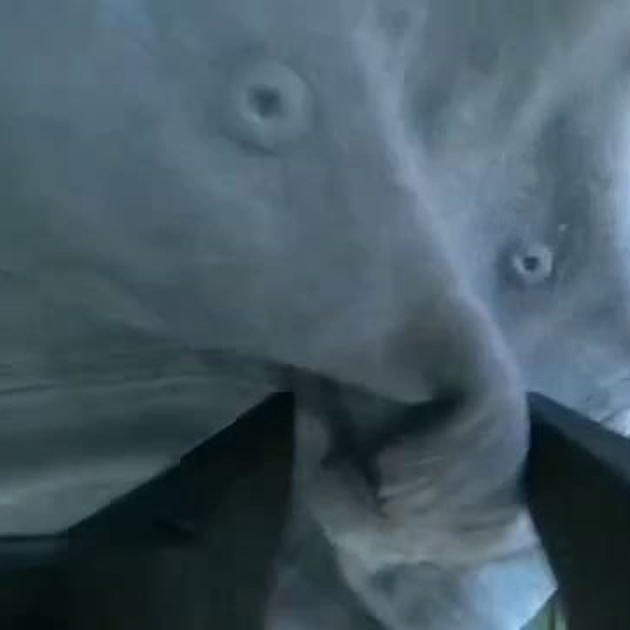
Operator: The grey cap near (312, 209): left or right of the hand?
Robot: left
